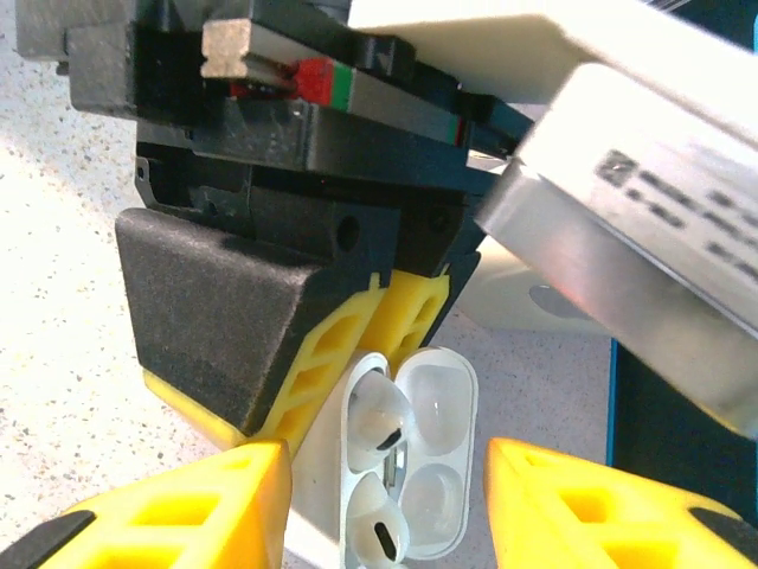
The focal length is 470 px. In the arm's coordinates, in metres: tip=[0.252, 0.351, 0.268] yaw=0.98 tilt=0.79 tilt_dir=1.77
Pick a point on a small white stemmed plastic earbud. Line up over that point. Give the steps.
Small white stemmed plastic earbud: pixel (380, 414)
Where the gripper would land: (355, 448)
Error right in the image: about 0.006 m
Error up in the image: about 0.007 m
Image right, in the arm's axes = (cos(yaw), sin(yaw)) = (cos(0.98), sin(0.98)) = (0.557, 0.830)
Image up, in the arm's axes = (-sin(yaw), cos(yaw)) = (-0.830, 0.557)
Move = error right * image right + error up * image up = 0.006 * (0.557, 0.830) + 0.007 * (-0.830, 0.557) = (-0.002, 0.009) m
New position = tip + move = (0.252, 0.351) + (-0.002, 0.009) = (0.250, 0.360) m
Length of the move = sqrt((-0.002)^2 + 0.009^2) = 0.009 m
Lined up to begin with (within 0.02 m)? 0.009 < 0.02, so yes
